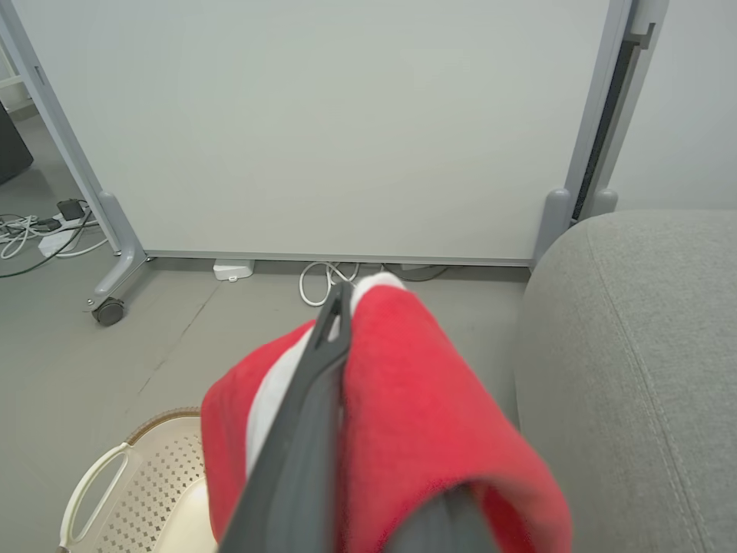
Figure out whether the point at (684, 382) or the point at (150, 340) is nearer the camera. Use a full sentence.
Measured from the camera, the closer of the point at (150, 340) and the point at (684, 382) is the point at (684, 382).
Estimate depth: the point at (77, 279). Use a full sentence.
The range from the camera to the point at (77, 279) is 984 mm.
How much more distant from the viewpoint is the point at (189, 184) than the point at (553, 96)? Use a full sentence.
The depth gap between the point at (553, 96) and the farther point at (189, 184) is 199 mm.
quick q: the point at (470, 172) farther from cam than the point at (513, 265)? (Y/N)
N
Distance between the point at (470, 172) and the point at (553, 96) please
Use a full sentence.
In the real scene, the point at (470, 172) and the point at (553, 96) are separated by 173 mm, point to point.
